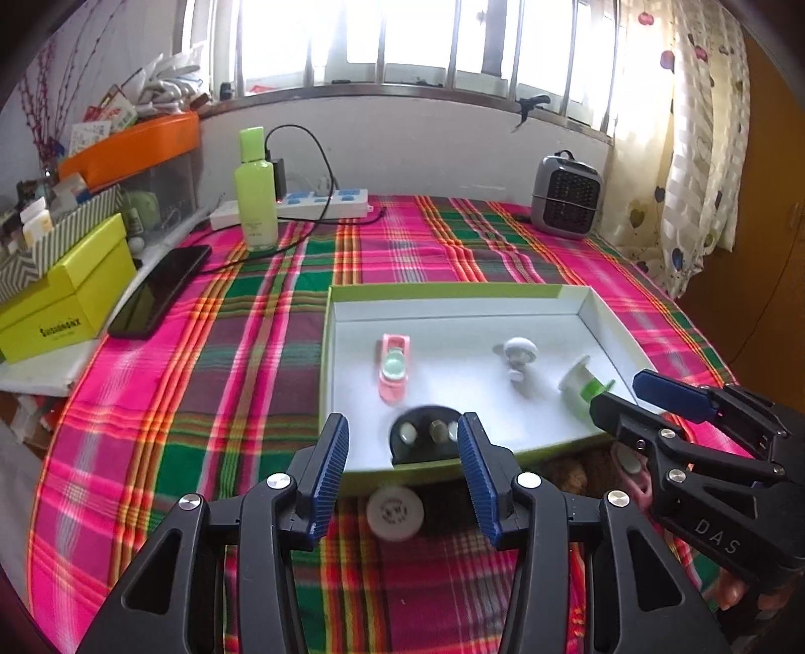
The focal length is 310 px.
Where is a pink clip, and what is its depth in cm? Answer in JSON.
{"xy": [395, 346], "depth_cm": 20.8}
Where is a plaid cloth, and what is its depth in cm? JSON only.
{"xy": [208, 407], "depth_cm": 18.2}
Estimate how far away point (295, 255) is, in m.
0.336
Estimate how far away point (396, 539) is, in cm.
12.2
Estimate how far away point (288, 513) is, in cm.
6.8
